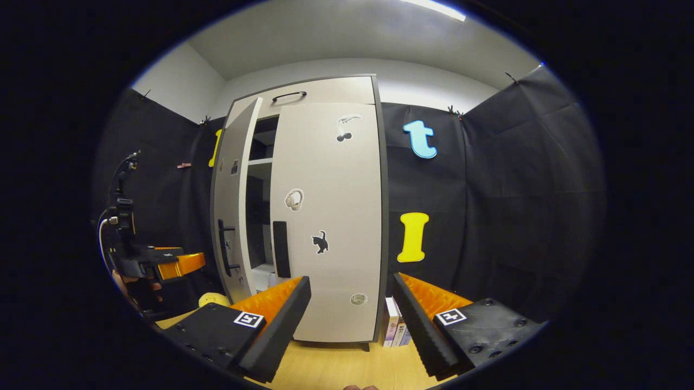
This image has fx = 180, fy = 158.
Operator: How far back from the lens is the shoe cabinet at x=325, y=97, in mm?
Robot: 430 millimetres
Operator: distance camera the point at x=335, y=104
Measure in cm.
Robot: 42.3 centimetres
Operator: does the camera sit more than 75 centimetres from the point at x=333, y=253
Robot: No
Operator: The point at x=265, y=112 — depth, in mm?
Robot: 440 millimetres
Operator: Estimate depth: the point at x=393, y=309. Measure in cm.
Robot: 47.6 centimetres
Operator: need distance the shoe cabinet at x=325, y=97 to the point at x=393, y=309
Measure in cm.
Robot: 80.6 centimetres
